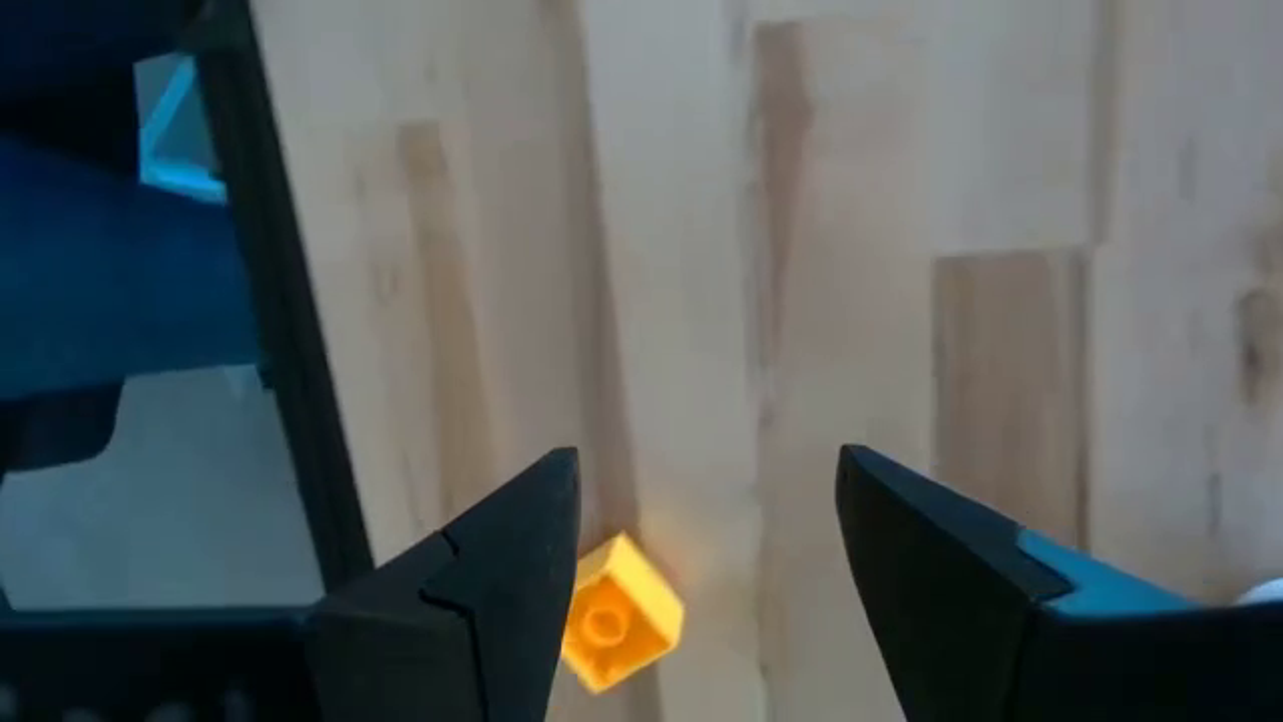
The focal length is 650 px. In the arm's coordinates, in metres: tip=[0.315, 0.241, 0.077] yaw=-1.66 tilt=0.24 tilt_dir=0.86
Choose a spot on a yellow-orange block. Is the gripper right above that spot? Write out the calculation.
Yellow-orange block: at (618, 620)
Going straight down, the gripper lands at: (744, 368)
Offset right in the image ~ -0.033 m
Offset up in the image ~ -0.073 m
Image right, in the arm's axes = (cos(yaw), sin(yaw)) = (cos(-1.66), sin(-1.66)) = (-0.089, -0.996)
Image up, in the arm's axes = (-sin(yaw), cos(yaw)) = (0.996, -0.089)
Move = offset right * image right + offset up * image up = -0.033 * (-0.089, -0.996) + (-0.073) * (0.996, -0.089) = (-0.070, 0.039) m
Target = tip + move = (0.315, 0.241) + (-0.070, 0.039) = (0.245, 0.280) m
Length of the move = sqrt((-0.070)**2 + 0.039**2) = 0.080 m
Lined up (within 0.02 m)? 0.080 >= 0.02, so no
